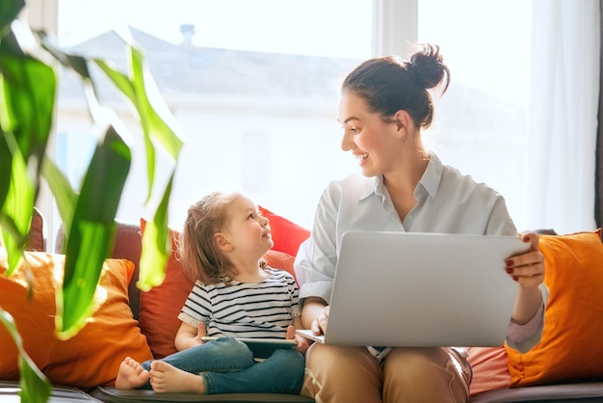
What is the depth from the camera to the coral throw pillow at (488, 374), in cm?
233.2
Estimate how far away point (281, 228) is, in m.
2.590
